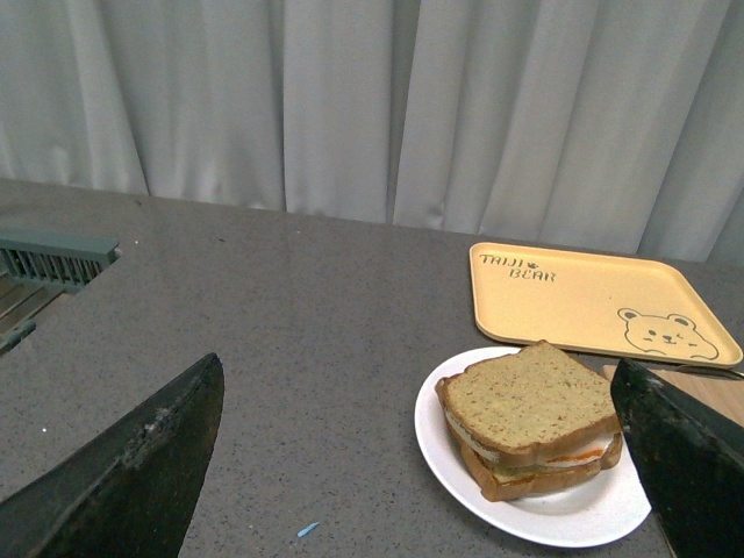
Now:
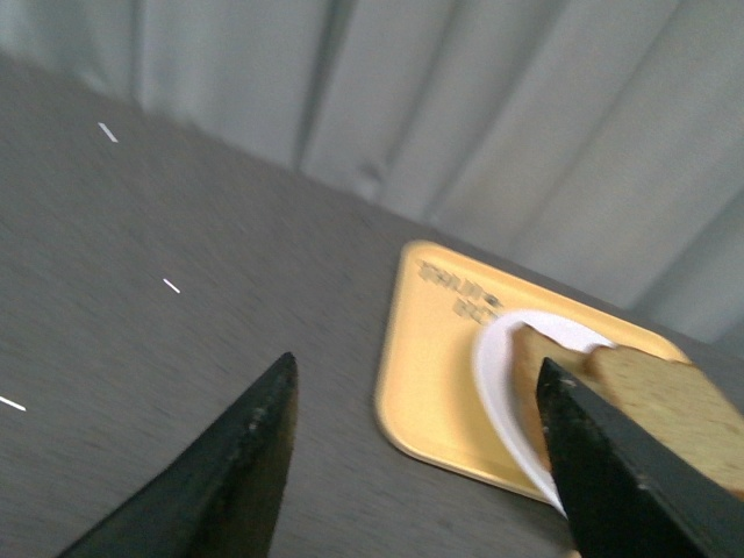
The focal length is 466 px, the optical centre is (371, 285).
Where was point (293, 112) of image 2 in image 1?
[379, 189]
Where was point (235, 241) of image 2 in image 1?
[370, 269]
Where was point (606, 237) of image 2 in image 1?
[598, 207]
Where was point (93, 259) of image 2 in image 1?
[306, 292]
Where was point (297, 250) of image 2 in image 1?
[405, 266]
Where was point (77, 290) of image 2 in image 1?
[307, 305]
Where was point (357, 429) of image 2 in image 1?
[470, 337]
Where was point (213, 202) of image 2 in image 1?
[349, 253]
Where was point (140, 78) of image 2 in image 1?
[286, 197]
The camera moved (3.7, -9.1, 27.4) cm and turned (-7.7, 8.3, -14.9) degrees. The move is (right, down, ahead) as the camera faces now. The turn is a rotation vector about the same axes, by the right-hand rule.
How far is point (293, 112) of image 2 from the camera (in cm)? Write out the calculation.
Match in image 1: (379, 189)
Lens distortion: small
Without the rotation = (379, 189) rotated by (7.7, -8.3, 14.9) degrees = (345, 118)
Parallax in x = 345 - 293 = 52 px
Pixels from centre = 345 - 371 = -26 px
Depth = (focal length * move right - pixels from centre * move ahead) / parallax = (466 * 3.7 - (-26) * 27.4) / 52 = (1724.2 - (-712.4)) / 52 = 2436.6 / 52 = 46.9 cm
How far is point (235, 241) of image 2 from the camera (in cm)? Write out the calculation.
Match in image 1: (370, 269)
Lens distortion: small
Without the rotation = (370, 269) rotated by (7.7, -8.3, 14.9) degrees = (315, 197)
Parallax in x = 315 - 235 = 80 px
Pixels from centre = 315 - 371 = -56 px
Depth = (focal length * move right - pixels from centre * move ahead) / parallax = (466 * 3.7 - (-56) * 27.4) / 80 = (1724.2 - (-1534.4)) / 80 = 3258.6 / 80 = 40.7 cm
